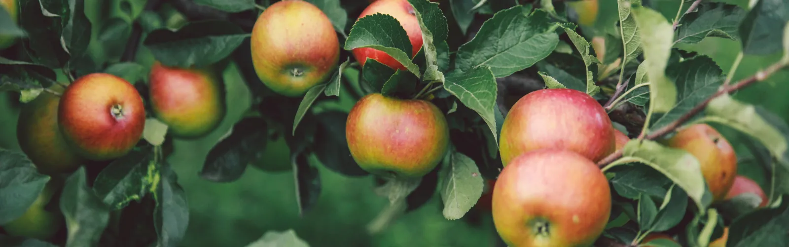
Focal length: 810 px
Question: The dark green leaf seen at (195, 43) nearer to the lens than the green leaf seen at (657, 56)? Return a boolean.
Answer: False

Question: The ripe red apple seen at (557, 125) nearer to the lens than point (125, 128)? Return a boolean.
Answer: True

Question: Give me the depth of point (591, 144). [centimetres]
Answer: 51.6

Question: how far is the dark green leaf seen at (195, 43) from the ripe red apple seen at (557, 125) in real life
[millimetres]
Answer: 329

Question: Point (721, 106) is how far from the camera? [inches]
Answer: 17.8

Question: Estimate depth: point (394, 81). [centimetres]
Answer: 56.5

